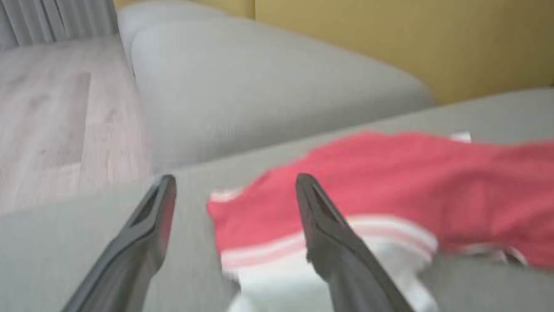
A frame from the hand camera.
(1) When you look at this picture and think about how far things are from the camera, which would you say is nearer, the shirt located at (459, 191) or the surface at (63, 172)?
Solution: The shirt located at (459, 191).
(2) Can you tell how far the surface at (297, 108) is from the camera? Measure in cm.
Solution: 54.9 cm.
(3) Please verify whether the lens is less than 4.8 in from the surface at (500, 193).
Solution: Nope.
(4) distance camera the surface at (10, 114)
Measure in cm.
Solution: 131.5 cm.
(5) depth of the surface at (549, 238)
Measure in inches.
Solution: 8.5 in.
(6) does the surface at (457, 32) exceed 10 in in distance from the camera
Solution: Yep.
